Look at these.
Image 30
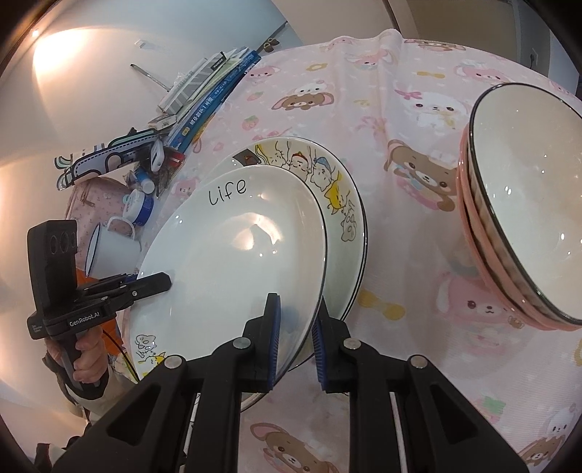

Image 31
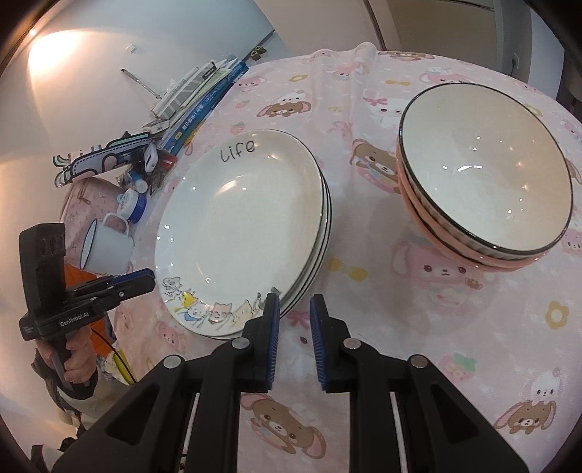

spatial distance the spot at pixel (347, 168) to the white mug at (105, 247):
408 millimeters
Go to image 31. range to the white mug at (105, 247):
301 millimeters
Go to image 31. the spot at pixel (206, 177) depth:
237 millimeters
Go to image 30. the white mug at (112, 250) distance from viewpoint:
297 millimeters
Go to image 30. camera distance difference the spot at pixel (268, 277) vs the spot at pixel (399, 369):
90 millimeters
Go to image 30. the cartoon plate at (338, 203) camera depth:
147 millimeters
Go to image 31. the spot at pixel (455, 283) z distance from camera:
133 millimeters
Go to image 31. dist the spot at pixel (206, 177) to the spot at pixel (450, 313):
272 millimeters
